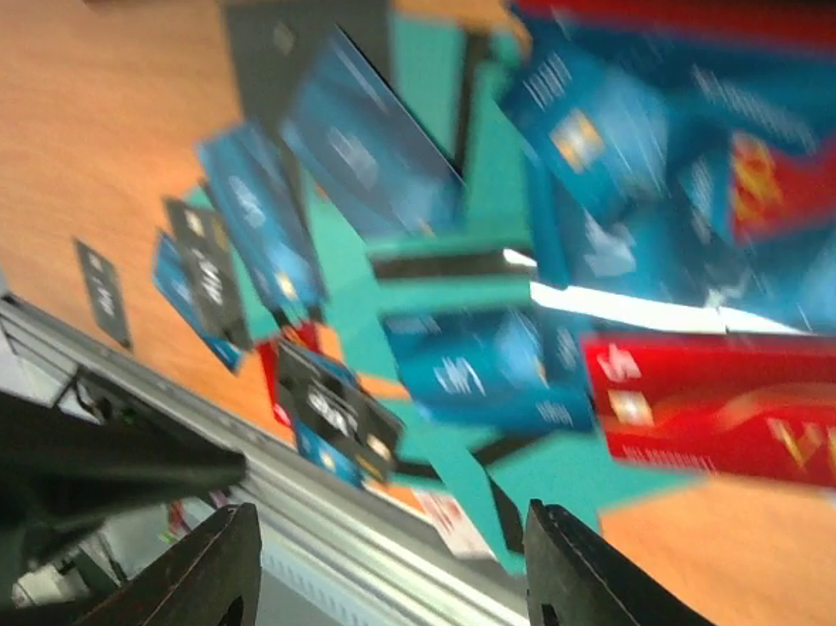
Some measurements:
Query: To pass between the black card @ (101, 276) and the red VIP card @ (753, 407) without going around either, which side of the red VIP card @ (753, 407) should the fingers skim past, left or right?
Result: left
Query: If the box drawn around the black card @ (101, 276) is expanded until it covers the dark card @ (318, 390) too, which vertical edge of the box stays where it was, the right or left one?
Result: left
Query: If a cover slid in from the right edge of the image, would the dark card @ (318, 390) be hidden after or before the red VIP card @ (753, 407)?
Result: after
